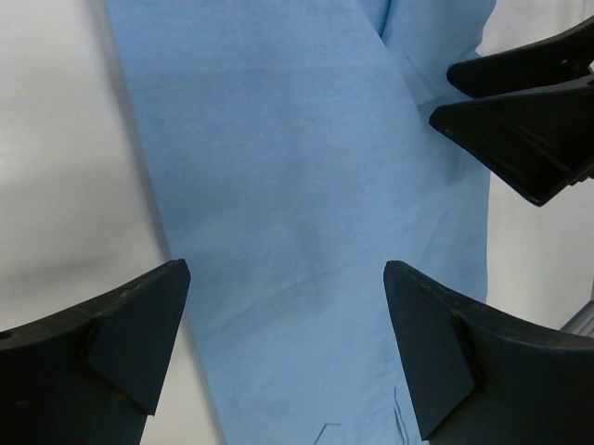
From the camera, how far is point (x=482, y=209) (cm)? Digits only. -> 33.6
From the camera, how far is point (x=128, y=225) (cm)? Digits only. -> 16.5
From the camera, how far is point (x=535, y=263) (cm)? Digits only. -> 45.2
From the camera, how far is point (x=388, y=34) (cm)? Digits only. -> 22.7
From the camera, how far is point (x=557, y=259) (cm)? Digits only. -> 49.0
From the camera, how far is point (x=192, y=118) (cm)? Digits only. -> 16.6
